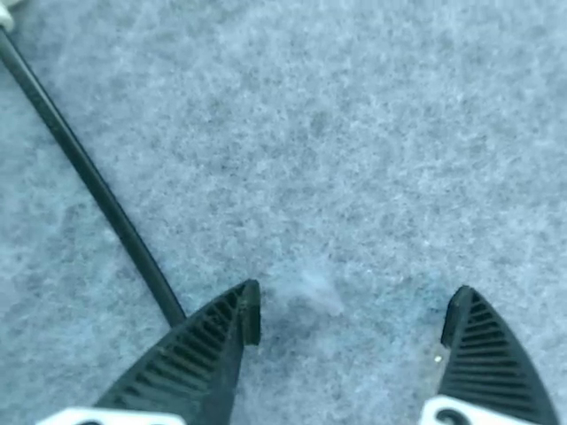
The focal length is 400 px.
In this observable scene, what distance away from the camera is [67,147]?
11.5 cm

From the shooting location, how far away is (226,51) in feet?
0.387

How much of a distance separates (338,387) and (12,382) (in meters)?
0.099

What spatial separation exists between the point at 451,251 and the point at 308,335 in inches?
1.96

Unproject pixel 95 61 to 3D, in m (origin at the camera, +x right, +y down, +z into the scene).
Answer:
(-0.059, -0.044, 0.117)

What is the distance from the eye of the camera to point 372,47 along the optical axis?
4.66 inches

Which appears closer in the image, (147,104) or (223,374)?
(223,374)

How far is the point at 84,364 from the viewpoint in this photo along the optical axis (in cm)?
12.0

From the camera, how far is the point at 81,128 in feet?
0.387

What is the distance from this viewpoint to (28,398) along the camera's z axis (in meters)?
0.121

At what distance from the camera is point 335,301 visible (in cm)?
12.0

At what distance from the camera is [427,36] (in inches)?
4.66

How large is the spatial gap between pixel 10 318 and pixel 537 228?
16.0 centimetres

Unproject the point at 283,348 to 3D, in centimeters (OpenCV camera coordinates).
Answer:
(-0.4, 4.1, 12.1)

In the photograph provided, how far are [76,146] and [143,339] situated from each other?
60 mm

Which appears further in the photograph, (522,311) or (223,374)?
(522,311)
